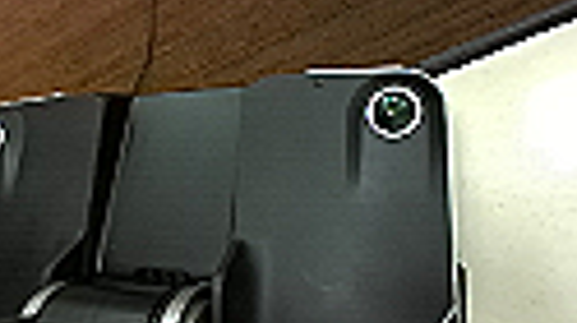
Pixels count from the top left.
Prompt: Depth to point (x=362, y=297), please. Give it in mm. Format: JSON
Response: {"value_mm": 394}

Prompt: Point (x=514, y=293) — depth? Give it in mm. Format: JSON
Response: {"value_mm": 599}

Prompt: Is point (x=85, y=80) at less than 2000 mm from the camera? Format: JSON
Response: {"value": true}

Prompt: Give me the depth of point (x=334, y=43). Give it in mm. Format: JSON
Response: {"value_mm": 715}

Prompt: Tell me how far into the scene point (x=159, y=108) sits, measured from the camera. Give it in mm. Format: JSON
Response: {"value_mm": 561}

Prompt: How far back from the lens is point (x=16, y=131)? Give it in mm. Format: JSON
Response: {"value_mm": 566}

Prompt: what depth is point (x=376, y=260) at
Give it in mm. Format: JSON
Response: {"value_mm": 400}

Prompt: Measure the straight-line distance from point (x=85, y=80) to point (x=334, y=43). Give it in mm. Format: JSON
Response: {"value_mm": 522}

